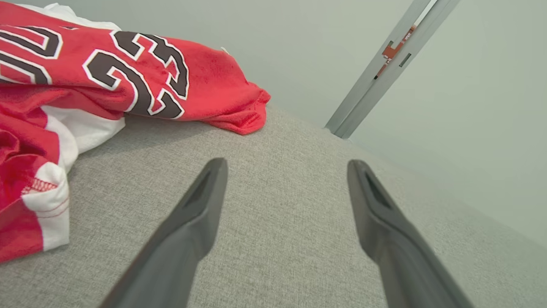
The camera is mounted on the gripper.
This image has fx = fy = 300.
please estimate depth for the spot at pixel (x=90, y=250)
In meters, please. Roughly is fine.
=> 0.18
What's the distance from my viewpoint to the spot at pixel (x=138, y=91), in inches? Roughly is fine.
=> 9
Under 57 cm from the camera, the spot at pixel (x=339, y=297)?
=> Yes.
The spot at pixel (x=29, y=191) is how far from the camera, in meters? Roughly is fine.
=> 0.15
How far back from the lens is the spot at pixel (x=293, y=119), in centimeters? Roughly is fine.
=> 45
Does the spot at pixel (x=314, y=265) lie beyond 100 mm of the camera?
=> Yes.
